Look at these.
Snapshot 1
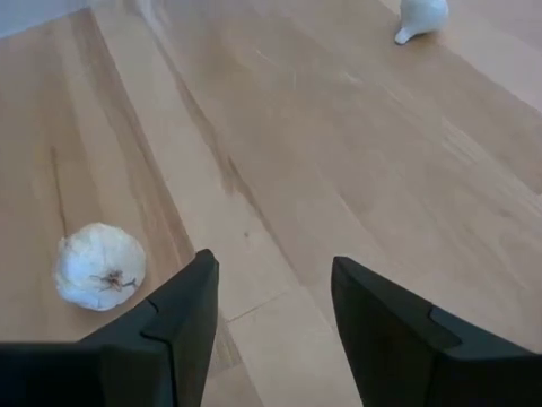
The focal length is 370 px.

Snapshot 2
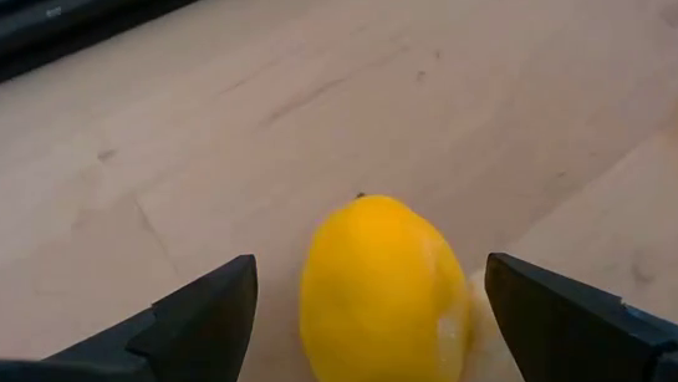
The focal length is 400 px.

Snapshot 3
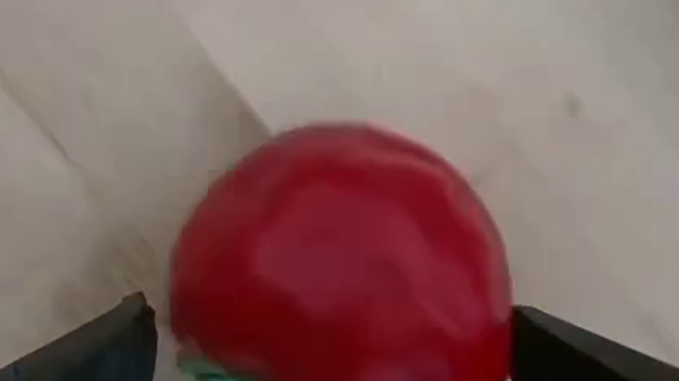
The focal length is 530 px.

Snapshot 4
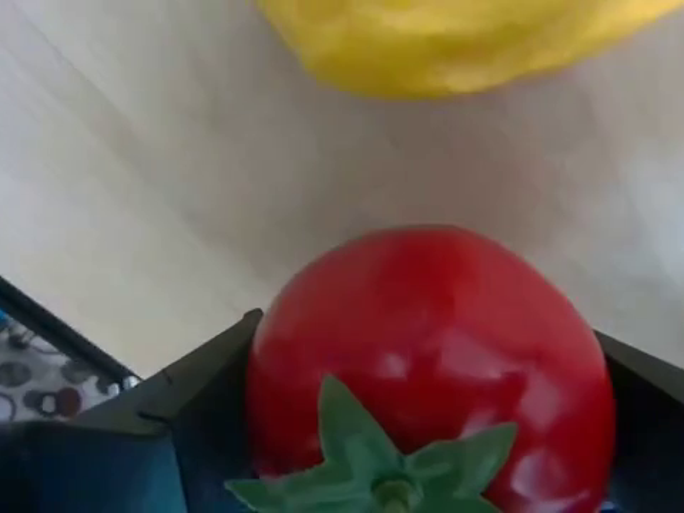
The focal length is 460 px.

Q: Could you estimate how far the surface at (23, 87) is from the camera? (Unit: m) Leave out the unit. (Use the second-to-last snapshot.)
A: 0.131
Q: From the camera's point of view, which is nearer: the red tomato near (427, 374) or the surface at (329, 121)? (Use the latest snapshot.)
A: red tomato near (427, 374)
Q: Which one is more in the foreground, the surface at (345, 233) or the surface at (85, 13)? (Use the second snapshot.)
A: surface at (345, 233)
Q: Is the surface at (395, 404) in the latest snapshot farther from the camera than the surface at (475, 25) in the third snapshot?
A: no
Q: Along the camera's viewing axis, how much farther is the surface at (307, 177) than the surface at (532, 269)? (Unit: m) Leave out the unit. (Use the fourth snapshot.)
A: 0.036
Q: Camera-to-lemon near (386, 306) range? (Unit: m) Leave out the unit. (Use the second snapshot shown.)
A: 0.100
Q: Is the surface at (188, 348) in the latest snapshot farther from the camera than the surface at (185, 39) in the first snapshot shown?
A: no
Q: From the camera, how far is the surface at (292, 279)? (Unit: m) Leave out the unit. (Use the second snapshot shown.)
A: 0.139
